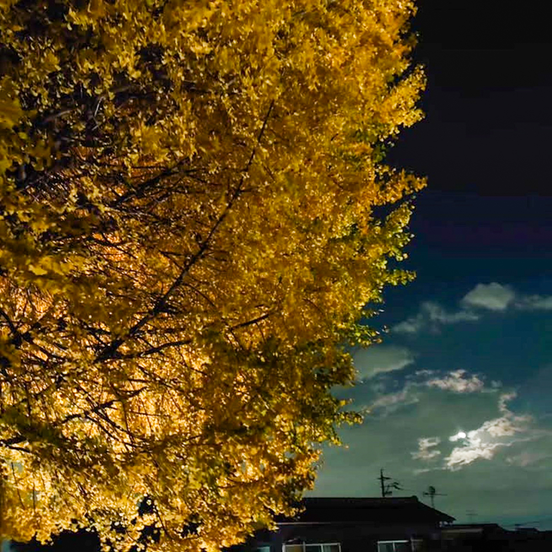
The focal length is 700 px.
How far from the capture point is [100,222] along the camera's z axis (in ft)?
24.1

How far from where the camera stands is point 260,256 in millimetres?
6895

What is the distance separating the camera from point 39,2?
22.1 feet

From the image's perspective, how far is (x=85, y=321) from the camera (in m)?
7.02

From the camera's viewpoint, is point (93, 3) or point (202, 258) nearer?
point (93, 3)

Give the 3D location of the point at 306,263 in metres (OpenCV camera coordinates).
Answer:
(0.35, -0.15, 8.05)

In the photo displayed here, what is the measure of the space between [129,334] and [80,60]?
256 cm

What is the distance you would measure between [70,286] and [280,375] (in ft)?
8.37

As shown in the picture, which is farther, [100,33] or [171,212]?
[171,212]

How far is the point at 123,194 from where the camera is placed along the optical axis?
802 cm

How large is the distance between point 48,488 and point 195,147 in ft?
20.2

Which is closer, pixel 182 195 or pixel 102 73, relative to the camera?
pixel 102 73

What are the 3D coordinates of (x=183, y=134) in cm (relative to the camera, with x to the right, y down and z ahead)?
(-86, -131, 649)

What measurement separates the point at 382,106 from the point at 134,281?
5633mm

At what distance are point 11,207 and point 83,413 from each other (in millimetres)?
3332

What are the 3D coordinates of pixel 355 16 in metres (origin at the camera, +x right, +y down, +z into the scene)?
(1.06, -3.45, 9.30)

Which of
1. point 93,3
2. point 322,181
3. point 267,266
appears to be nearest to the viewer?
point 93,3

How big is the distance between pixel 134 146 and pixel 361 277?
4368 millimetres

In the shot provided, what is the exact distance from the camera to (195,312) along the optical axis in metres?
6.90

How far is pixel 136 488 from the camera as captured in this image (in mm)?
9680

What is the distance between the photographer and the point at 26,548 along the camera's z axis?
23734 millimetres

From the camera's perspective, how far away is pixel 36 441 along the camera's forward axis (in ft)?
19.1

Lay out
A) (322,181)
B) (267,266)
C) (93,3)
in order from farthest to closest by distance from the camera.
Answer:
(322,181) → (267,266) → (93,3)
